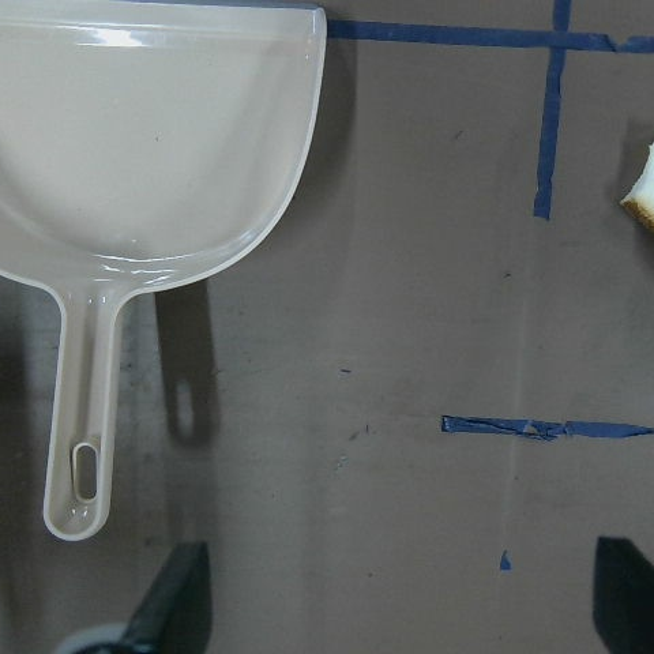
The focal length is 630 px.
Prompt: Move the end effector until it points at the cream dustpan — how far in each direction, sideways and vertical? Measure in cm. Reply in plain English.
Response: 15.9 centimetres left and 14.5 centimetres up, roughly.

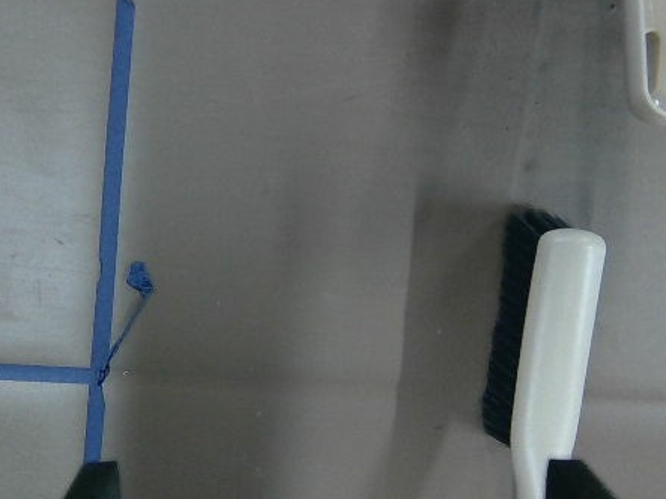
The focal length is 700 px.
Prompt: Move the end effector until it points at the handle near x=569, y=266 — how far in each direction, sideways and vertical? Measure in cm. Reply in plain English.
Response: 14.1 centimetres right and 1.2 centimetres up, roughly.

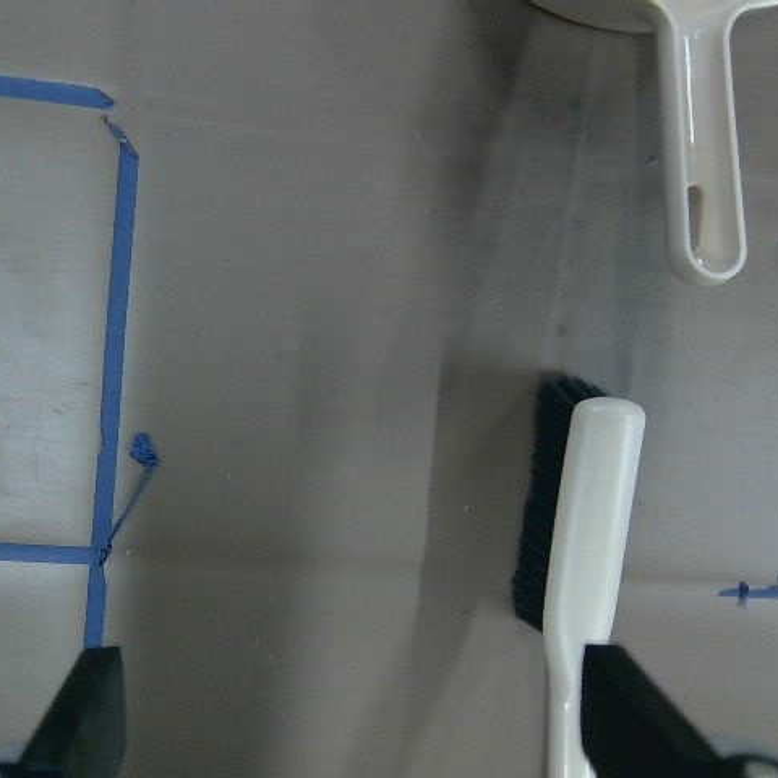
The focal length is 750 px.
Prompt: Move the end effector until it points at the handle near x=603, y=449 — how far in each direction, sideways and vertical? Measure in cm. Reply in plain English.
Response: 14.0 centimetres right and 0.6 centimetres up, roughly.

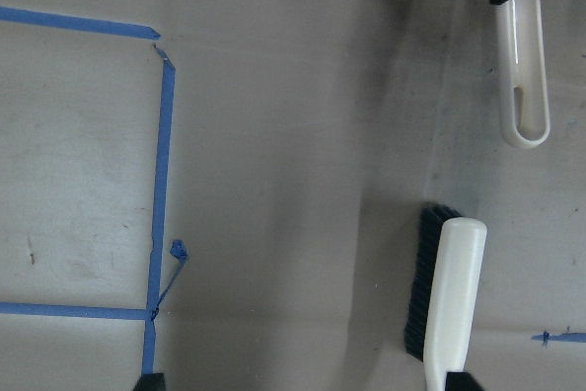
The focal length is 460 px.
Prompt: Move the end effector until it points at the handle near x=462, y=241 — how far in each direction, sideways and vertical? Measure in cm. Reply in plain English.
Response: 14.2 centimetres right and 1.6 centimetres up, roughly.

